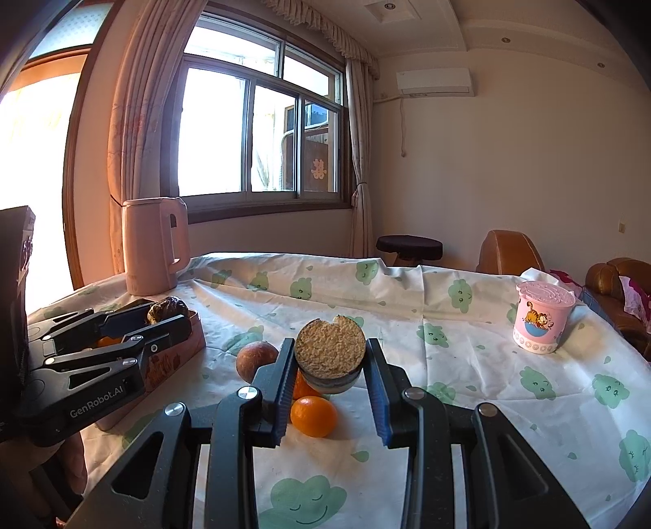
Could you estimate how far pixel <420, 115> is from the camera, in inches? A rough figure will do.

80 inches

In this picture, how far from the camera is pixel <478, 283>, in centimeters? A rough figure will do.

39 centimeters

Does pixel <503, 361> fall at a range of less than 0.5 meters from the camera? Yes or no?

yes

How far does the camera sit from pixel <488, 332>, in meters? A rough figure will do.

0.32 meters

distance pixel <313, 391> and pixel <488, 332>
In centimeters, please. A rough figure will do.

29 centimeters

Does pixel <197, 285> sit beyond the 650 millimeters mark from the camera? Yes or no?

no

